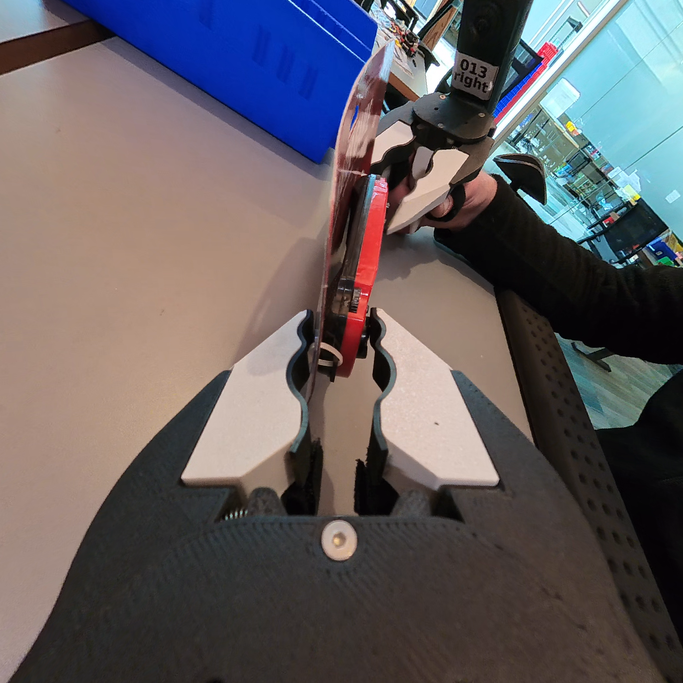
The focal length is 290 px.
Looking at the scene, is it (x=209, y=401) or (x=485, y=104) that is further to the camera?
(x=485, y=104)

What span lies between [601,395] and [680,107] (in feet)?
6.544

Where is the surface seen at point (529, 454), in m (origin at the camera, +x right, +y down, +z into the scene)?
(0.044, 0.027, 0.068)

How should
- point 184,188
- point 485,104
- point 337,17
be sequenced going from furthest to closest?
1. point 337,17
2. point 485,104
3. point 184,188

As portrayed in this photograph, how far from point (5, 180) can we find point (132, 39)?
215 mm

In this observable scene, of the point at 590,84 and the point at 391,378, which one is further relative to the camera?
the point at 590,84

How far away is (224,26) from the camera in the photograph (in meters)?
0.244

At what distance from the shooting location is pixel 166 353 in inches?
6.25

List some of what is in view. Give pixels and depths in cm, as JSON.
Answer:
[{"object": "blue bin", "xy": [258, 55], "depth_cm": 25.7}, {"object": "grey tabletop", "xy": [148, 258], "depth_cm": 17.9}]

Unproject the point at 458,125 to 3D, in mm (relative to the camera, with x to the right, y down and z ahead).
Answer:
(102, -189, 251)

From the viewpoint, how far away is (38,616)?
0.099 m

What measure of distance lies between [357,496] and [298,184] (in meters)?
0.292

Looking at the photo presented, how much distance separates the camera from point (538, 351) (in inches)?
13.82

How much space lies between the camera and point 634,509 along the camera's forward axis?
0.293 meters

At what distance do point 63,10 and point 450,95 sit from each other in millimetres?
344

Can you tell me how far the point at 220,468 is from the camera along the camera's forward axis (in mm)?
65

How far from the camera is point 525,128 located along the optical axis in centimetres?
375.6

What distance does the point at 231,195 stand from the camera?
243 mm
